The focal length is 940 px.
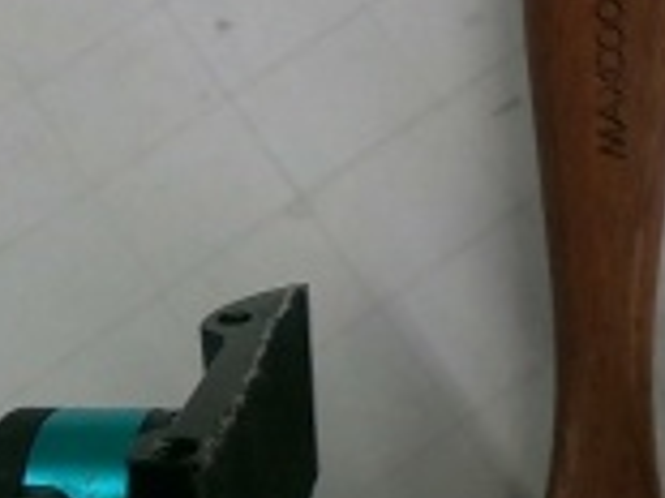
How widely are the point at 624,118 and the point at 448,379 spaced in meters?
0.040

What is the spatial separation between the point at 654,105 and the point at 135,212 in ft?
0.237

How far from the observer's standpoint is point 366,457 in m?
0.119

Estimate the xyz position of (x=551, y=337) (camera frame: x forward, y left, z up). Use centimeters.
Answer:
(11.9, -2.9, -1.1)

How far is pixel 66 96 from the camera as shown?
14.4cm

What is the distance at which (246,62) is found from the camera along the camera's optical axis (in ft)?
0.459

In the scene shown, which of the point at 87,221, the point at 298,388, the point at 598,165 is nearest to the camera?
the point at 298,388

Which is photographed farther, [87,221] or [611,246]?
[87,221]

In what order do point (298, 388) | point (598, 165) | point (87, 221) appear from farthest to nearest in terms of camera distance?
point (87, 221), point (598, 165), point (298, 388)

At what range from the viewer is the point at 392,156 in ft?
0.431

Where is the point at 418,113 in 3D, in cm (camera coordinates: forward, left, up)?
(13.3, -1.2, 1.9)

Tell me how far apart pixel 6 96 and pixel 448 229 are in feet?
0.226

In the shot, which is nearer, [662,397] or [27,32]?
[662,397]

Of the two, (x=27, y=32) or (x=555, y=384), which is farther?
(x=27, y=32)

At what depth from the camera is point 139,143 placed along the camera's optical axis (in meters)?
0.139

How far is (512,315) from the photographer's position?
121 millimetres

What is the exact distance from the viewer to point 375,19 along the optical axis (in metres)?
0.138

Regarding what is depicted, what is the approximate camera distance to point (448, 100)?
5.21 inches

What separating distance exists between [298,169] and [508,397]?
43mm

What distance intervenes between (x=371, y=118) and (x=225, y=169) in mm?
22

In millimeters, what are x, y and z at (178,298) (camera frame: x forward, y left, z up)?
(131, 21, -7)

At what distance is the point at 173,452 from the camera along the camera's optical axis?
7.0cm

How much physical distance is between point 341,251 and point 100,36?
0.165 feet
